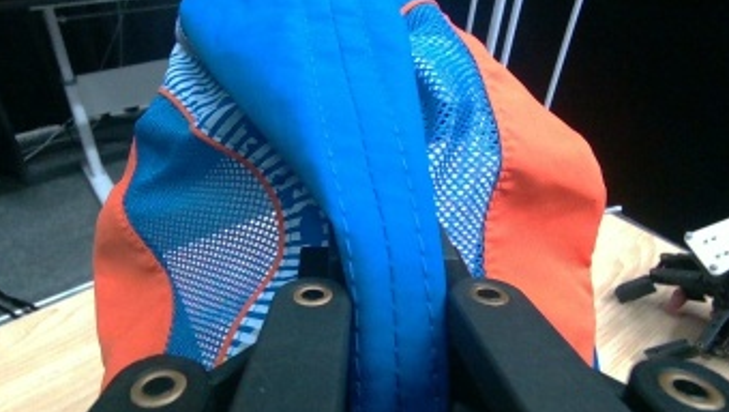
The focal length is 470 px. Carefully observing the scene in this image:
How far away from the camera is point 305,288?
0.247ft

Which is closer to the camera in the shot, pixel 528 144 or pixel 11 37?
pixel 528 144

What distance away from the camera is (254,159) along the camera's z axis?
110mm

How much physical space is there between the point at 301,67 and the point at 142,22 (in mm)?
1998

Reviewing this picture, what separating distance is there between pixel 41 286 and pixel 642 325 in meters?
1.425

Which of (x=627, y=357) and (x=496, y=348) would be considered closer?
(x=496, y=348)

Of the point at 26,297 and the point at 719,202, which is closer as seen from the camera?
the point at 719,202

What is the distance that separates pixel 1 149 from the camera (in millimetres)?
1500

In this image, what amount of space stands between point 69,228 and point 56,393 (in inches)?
49.80

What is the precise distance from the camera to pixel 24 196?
61.63 inches

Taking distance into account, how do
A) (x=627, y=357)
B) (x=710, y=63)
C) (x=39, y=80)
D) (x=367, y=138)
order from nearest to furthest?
(x=367, y=138)
(x=627, y=357)
(x=710, y=63)
(x=39, y=80)

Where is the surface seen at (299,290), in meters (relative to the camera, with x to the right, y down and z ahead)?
(-0.011, 0.014, 0.075)

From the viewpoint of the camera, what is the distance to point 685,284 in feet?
1.704

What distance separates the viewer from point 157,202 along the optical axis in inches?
5.08

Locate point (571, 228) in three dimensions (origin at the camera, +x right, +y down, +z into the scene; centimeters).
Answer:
(5.7, 0.6, 13.4)

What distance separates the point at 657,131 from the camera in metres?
1.146

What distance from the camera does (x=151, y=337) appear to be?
4.72 inches

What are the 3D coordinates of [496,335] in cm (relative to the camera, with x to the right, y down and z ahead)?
(1.8, 1.8, 6.7)

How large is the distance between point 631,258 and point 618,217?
95 millimetres

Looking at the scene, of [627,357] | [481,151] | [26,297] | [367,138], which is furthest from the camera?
[26,297]

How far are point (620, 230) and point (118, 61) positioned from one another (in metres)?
1.834

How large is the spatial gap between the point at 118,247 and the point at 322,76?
89mm

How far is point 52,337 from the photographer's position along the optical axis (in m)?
0.446
